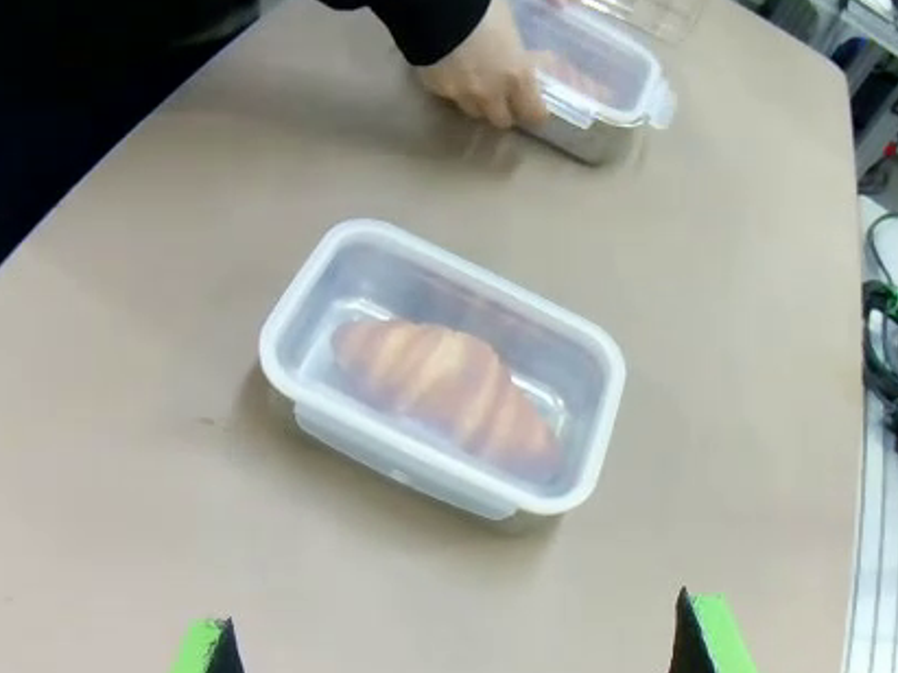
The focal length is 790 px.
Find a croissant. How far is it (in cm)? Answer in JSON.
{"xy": [438, 376], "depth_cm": 44.3}
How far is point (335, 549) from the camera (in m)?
0.417
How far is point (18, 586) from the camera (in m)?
0.354
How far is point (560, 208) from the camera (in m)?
0.610
